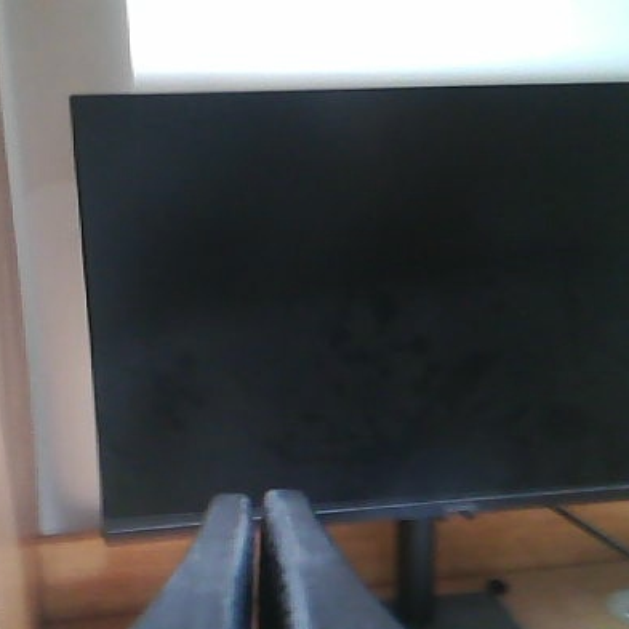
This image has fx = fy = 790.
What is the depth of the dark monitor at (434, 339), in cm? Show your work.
Real size ≈ 30.6 cm
Opposite edges: (428, 89), (439, 511)
Apparent size = √((439 − 428)² + (511 − 89)²) = 422 px
Distance from the camera = focal length × real size ÷ apparent size = 790 × 30.6 ÷ 422 = 57.3 cm
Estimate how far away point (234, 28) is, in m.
0.627
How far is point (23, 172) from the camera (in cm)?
66.0
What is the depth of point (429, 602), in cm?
70.3
